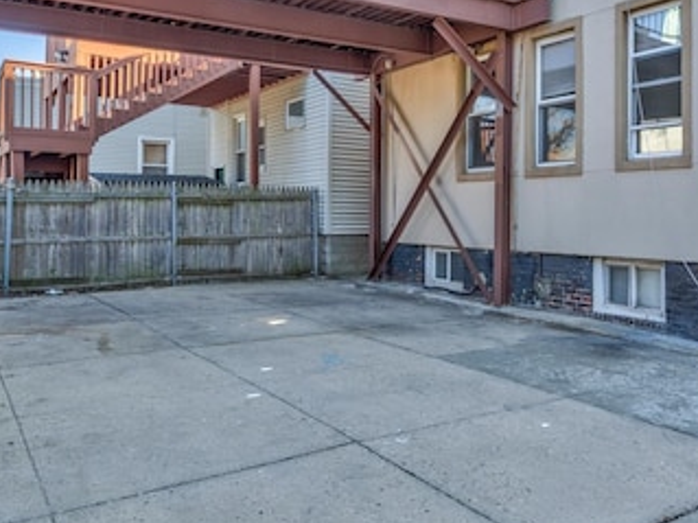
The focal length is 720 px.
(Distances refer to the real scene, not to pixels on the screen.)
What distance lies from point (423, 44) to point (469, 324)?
4.30 m

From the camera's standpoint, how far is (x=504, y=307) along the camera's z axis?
9.30 meters

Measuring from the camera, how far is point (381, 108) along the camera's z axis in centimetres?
1224

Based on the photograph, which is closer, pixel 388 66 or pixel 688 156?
pixel 688 156

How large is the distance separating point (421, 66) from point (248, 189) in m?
4.21

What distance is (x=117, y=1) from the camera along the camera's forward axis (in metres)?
7.84

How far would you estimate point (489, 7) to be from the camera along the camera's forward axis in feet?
29.5

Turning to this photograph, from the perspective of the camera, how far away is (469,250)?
404 inches

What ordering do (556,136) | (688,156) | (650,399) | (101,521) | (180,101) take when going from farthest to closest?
(180,101) → (556,136) → (688,156) → (650,399) → (101,521)

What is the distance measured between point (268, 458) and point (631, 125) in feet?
18.5

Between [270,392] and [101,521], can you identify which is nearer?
[101,521]

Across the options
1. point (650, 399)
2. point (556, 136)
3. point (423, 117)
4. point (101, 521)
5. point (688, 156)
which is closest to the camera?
point (101, 521)

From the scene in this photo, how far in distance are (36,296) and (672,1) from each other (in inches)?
379

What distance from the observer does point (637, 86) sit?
24.9 feet

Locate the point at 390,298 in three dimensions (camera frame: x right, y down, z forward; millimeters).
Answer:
(642, 529, 10607)

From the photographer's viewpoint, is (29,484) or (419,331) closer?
(29,484)

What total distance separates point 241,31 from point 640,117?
209 inches

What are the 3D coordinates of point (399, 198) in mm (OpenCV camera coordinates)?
(877, -1080, 12086)

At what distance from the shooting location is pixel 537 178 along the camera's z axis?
29.2 feet

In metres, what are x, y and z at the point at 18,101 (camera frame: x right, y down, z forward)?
(-6.65, -3.32, 15.66)

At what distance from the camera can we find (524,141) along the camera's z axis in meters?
9.15

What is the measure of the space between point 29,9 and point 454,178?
575 cm

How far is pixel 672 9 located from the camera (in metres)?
7.16
